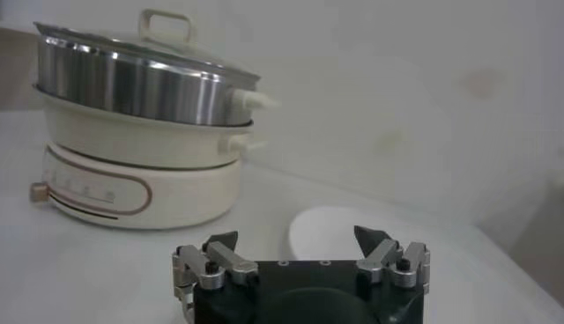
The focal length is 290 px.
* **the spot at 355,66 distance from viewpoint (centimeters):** 68
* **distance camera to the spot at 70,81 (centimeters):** 31
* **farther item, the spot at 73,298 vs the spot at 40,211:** spot at 40,211
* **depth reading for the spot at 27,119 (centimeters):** 70
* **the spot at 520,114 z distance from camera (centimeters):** 64
